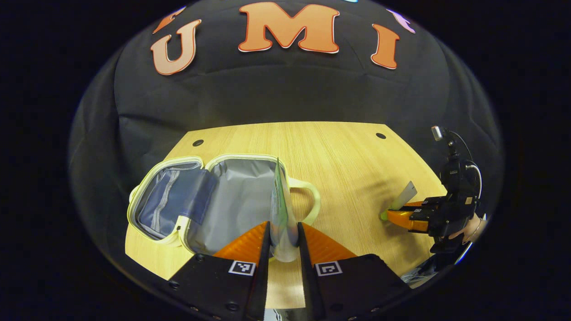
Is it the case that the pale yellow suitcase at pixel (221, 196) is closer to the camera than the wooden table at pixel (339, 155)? yes
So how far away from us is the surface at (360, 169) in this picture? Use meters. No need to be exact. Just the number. 0.44
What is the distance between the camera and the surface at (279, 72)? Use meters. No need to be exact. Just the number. 0.46
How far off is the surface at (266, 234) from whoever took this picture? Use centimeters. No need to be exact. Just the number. 11
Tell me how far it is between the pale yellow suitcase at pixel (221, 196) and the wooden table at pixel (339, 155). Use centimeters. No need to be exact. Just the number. 42
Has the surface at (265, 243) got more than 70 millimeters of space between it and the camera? yes
